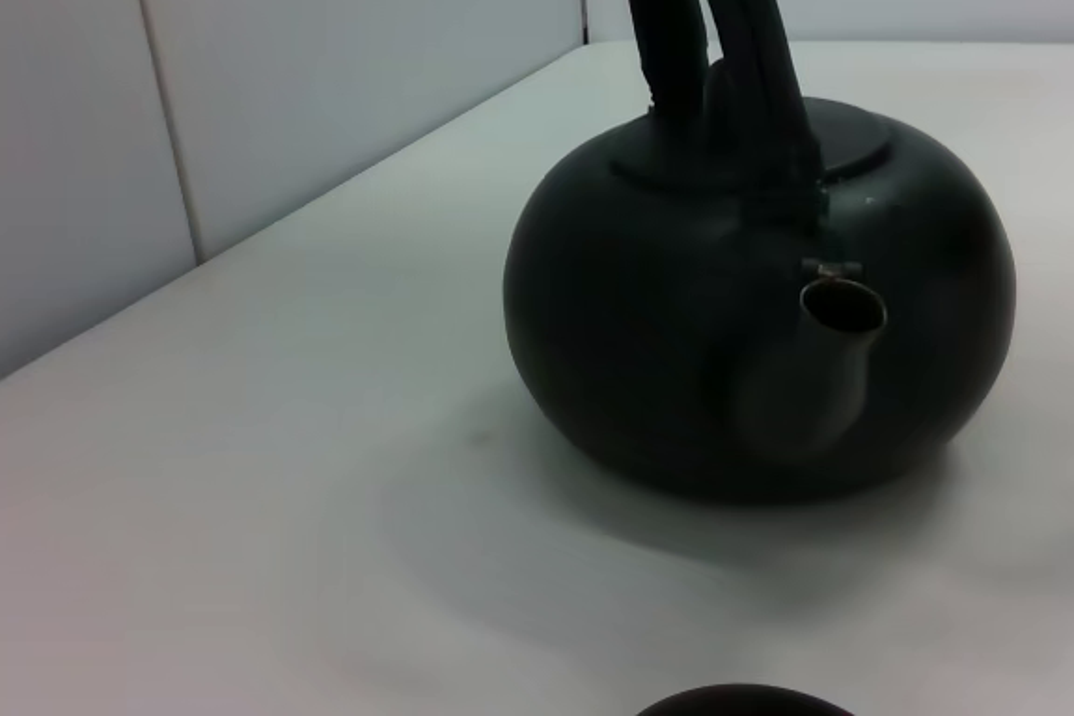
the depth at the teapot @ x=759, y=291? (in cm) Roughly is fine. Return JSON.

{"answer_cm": 26}

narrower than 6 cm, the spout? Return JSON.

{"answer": true}

